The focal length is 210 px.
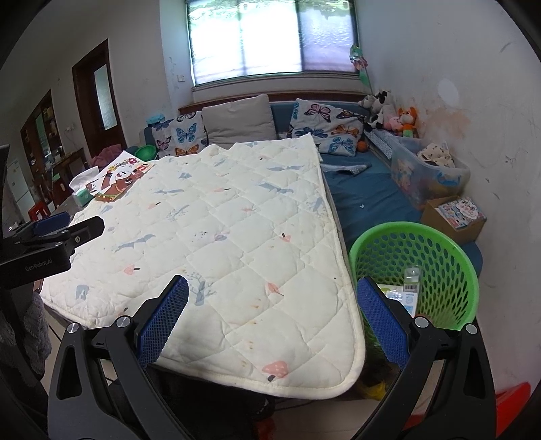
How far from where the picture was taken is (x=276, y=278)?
268 millimetres

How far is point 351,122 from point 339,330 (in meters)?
1.619

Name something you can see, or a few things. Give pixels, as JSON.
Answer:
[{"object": "blue-white packet", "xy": [404, 298]}, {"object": "green mesh basket", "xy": [440, 250]}, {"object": "clear plastic bottle", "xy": [412, 278]}]

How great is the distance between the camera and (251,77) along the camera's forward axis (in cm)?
200.5

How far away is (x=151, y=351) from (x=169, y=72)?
7.814 feet

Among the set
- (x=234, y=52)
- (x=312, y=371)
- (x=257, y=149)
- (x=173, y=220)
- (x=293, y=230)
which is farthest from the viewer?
(x=234, y=52)

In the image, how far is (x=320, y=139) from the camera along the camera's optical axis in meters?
1.463

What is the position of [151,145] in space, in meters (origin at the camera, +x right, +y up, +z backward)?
(-1.218, 0.734, -1.754)

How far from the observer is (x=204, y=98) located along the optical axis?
2158mm

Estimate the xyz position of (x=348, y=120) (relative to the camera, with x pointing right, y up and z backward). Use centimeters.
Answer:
(59.7, 77.1, -143.9)

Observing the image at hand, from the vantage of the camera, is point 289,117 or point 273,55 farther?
point 273,55

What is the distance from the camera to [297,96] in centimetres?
177.1

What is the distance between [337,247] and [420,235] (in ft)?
0.737

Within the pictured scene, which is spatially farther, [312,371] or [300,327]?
[300,327]

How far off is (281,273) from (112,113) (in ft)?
10.227

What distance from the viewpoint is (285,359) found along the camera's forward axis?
0.179 metres

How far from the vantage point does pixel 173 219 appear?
0.398 meters

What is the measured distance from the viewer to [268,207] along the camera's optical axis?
0.396 metres
